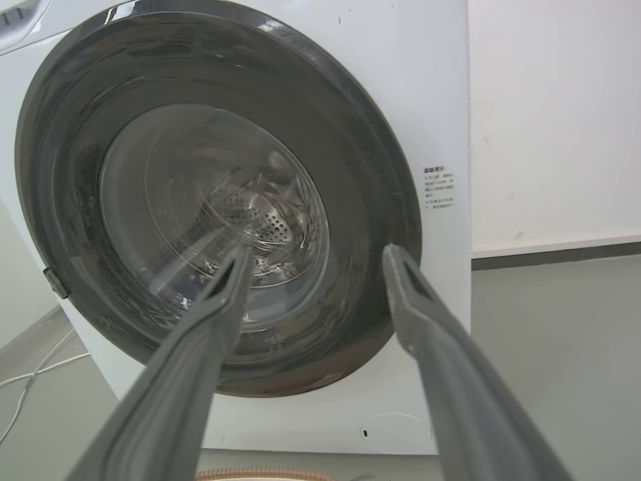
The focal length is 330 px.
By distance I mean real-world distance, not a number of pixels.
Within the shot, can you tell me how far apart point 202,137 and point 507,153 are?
0.785 meters

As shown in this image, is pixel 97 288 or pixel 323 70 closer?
pixel 323 70

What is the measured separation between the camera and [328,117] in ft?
1.000

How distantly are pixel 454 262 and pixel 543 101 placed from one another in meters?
0.661

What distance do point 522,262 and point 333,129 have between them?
0.891m

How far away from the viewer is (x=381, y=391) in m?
0.503

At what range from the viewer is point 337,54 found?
303mm

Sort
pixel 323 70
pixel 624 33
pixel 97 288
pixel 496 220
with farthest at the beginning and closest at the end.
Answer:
pixel 496 220 > pixel 624 33 > pixel 97 288 > pixel 323 70

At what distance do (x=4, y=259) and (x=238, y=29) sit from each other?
56.20 inches

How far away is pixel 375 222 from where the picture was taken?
33.7 centimetres

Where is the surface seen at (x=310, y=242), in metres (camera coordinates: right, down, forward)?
(-0.013, 0.003, 0.424)

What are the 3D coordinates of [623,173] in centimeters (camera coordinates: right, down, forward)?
(75.4, -16.7, 80.6)

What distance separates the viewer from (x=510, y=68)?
2.516ft

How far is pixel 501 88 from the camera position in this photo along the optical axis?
31.14 inches

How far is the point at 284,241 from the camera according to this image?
459 millimetres

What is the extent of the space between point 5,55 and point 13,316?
1245 mm

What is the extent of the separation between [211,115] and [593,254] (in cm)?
103.4

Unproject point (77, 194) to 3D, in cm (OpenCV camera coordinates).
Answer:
(-31.2, -5.9, 40.9)

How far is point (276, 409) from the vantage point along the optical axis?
0.566 m

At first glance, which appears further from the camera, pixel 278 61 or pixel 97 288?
pixel 97 288

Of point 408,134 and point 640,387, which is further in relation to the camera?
point 640,387

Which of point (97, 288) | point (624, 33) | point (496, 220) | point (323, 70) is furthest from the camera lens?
point (496, 220)

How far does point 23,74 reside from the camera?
37.5cm
